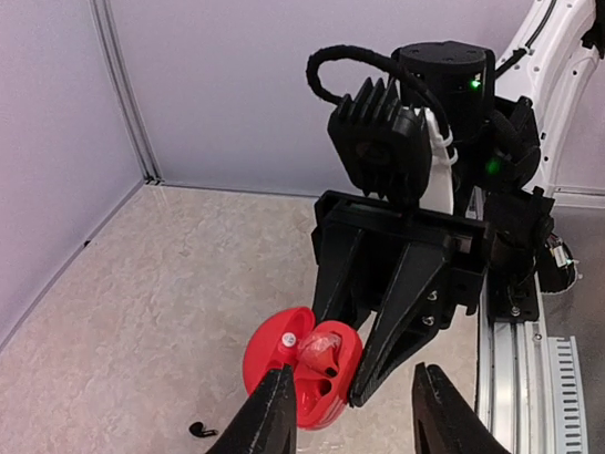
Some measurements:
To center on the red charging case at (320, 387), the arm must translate left.
